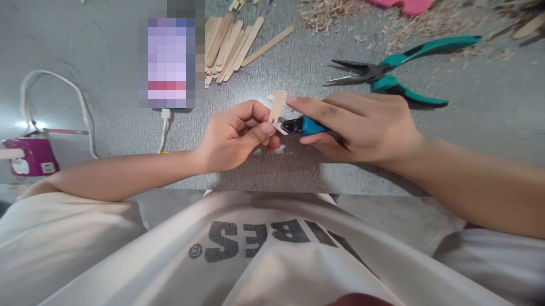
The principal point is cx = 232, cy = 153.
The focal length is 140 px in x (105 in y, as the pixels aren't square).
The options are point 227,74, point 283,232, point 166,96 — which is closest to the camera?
point 283,232

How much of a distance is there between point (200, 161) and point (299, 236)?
0.17m

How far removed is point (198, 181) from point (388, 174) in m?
0.31

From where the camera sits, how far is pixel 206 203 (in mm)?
229

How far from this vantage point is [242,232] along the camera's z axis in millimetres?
196

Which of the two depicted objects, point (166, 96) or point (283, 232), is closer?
point (283, 232)

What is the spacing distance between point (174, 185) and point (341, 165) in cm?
29.4

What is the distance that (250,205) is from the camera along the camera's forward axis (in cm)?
25.9

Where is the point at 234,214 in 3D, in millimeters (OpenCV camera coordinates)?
(3, 135, 227)

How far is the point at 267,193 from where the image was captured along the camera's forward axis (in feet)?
0.96

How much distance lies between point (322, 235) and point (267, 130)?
7.07 inches

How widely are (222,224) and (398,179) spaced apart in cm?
28.5

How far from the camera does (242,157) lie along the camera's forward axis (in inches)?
5.91

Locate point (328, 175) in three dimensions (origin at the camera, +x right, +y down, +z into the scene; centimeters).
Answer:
(15.4, 4.9, 22.2)

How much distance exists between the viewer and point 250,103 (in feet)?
0.46

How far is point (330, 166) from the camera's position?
21.8cm

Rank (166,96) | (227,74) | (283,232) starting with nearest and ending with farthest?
(283,232), (227,74), (166,96)

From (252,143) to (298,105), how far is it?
6.8 cm

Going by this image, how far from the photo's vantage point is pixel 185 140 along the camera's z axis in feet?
0.79

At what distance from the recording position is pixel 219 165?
0.16m

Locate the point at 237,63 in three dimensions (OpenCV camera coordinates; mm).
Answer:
(7, -174, 201)
